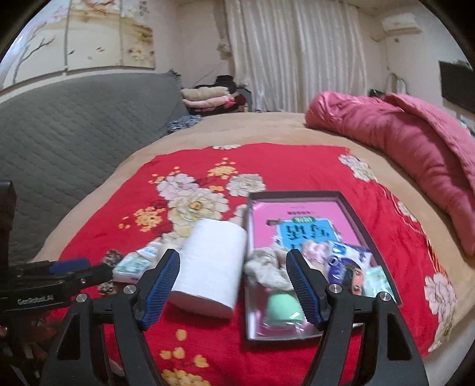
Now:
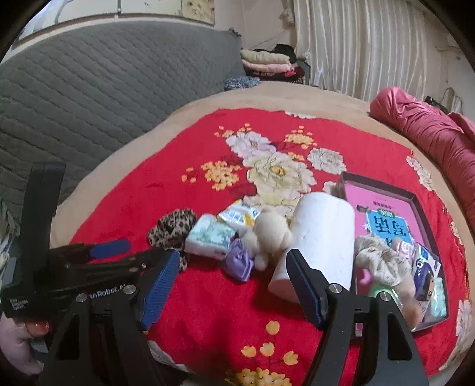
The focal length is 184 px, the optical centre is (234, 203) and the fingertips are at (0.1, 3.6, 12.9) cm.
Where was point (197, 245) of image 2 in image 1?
[119, 275]
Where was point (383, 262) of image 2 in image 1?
[273, 269]
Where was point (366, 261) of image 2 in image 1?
[250, 271]
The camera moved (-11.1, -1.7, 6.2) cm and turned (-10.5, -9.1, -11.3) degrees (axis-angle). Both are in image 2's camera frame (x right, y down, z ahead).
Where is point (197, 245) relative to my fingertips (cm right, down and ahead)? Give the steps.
In image 1: (119, 275)
Lens distortion: too large to triangulate
Depth by eye ≈ 21.1 cm
Right of the camera ≈ -4.4 cm
Down from the camera ≈ 5.0 cm
From the fingertips = (right, down, depth) − fingertips = (-4.4, 5.0, 21.1) − (0.1, 3.6, 12.9) = (-4.5, 1.4, 8.2) cm
Between the fingers? no
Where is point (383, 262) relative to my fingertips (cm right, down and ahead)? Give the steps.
In image 1: (273, 269)
Lens distortion: too large to triangulate
Depth by eye ≈ 15.4 cm
Right of the camera ≈ 17.5 cm
Down from the camera ≈ 7.0 cm
From the fingertips = (right, down, depth) − fingertips = (17.5, 7.0, 15.4) − (0.1, 3.6, 12.9) = (17.4, 3.4, 2.5) cm
Between the fingers? no
